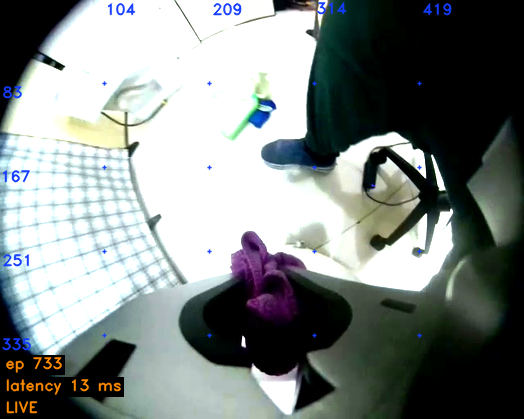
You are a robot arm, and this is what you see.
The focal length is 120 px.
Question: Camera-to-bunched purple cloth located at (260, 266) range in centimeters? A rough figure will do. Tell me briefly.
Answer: Estimated at 10 cm.

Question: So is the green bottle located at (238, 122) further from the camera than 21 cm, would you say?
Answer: Yes

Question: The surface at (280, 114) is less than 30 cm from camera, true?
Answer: No

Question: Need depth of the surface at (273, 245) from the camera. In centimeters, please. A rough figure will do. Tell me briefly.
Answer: Roughly 54 cm from the viewpoint.

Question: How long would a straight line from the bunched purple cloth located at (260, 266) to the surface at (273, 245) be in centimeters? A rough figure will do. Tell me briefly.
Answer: Somewhere around 46 cm.

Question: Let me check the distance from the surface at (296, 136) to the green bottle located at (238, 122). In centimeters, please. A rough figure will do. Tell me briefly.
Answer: Approximately 27 cm.

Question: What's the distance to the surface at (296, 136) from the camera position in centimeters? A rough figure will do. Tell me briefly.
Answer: About 50 cm.

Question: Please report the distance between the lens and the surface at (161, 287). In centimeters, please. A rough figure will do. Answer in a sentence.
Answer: That's 45 cm.

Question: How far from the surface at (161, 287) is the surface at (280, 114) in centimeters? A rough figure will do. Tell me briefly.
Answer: Somewhere around 102 cm.

